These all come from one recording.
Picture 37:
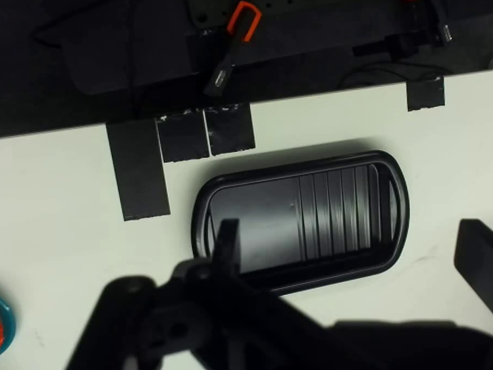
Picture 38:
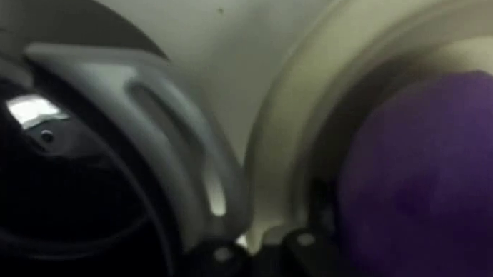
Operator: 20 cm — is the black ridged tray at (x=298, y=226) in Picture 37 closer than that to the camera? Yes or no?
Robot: No.
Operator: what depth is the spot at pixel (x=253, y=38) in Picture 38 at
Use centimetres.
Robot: 17.7 cm from the camera.
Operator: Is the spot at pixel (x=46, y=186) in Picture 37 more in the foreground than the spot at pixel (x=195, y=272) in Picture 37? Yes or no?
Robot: No.
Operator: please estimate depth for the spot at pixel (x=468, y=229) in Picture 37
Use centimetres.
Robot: Close to 14.4 cm.
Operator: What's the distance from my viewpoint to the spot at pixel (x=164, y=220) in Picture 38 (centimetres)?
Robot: The spot at pixel (x=164, y=220) in Picture 38 sits about 12.6 cm away.
